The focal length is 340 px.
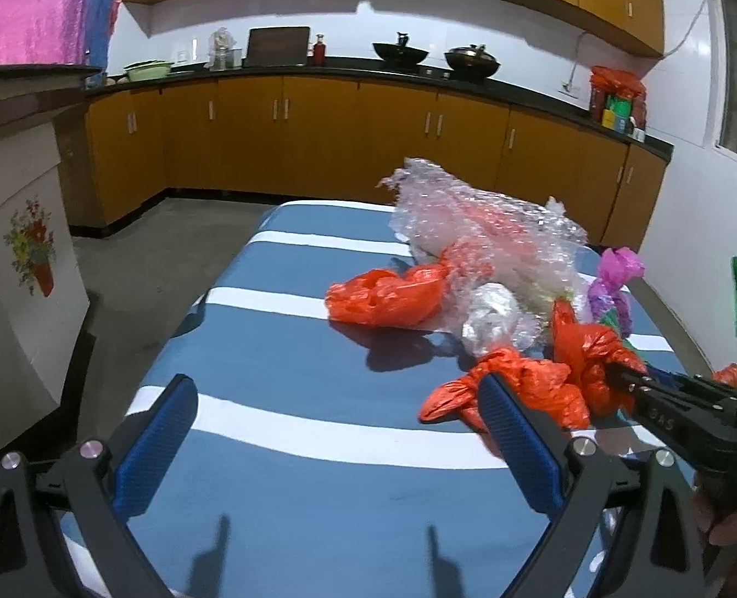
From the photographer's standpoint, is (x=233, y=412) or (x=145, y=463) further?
(x=233, y=412)

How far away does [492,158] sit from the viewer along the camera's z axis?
4.916 ft

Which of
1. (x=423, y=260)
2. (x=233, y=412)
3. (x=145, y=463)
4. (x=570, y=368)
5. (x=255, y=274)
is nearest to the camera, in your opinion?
(x=145, y=463)

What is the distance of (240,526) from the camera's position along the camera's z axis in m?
0.136

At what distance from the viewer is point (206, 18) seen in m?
1.478

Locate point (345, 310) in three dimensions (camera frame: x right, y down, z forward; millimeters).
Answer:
(-18, 9, 266)

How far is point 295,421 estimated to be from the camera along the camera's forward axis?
198 mm

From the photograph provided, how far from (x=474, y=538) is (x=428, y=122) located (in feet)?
5.323

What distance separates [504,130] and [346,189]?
86.8cm

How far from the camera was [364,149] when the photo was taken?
152.9 centimetres

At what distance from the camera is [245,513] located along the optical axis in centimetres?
14.2

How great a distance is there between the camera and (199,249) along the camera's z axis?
1.298 metres

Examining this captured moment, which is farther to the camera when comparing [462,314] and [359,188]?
[359,188]

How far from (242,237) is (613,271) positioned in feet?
4.677

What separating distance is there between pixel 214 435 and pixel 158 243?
1.451 m

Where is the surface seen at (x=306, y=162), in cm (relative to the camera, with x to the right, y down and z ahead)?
(-30.3, -68.9, 158.0)

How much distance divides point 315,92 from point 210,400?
1.578 metres

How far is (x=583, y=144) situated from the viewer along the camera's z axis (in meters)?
1.374

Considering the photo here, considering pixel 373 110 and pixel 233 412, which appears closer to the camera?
pixel 233 412

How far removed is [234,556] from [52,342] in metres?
0.707

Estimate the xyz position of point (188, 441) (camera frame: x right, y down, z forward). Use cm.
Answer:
(-10.6, 8.8, 16.8)

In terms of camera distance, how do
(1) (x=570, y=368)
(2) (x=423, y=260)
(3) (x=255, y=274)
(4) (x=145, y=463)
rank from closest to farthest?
(4) (x=145, y=463), (1) (x=570, y=368), (3) (x=255, y=274), (2) (x=423, y=260)

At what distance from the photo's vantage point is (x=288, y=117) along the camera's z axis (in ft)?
4.754
